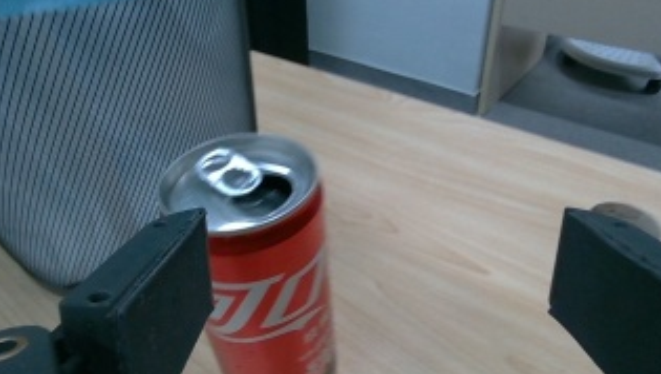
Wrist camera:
Range to pixel (278, 190)? No need to be exact. -> Estimated at 16 centimetres.
quick check: pixel (460, 185) or pixel (17, 49) closer to cam? -> Pixel (17, 49), it seems.
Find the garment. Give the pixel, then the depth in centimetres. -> This photo doesn't show any garment.
Find the can. Give the pixel, then the depth in centimetres. -> (273, 299), 16 centimetres
